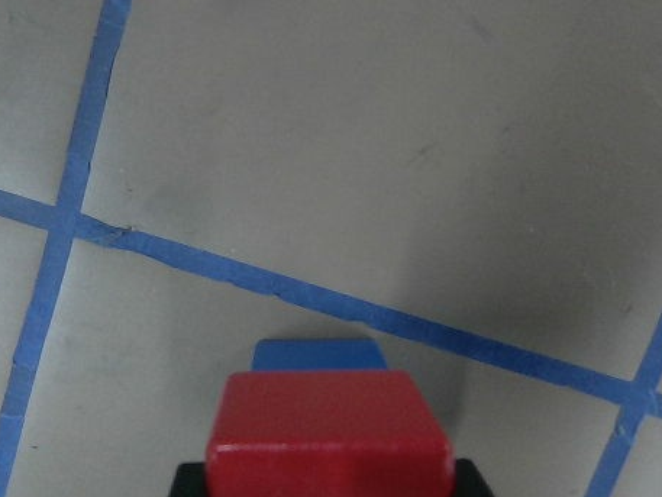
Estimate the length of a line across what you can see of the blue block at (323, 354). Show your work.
Actual size ≈ 4.7 cm
Edge pixels: (254, 354), (381, 354)
Size in pixels = 381 - 254 = 127 px
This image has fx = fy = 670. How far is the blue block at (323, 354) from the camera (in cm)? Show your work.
Distance = focal length × actual size / size in pixels = 670 × 4.7 / 127 = 24.8 cm
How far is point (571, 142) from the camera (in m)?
0.25
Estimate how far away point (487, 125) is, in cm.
25.2
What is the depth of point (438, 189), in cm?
25.6
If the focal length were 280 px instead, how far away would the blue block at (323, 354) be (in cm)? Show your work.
Distance = focal length × actual size / size in pixels = 280 × 4.7 / 127 = 10.4 cm
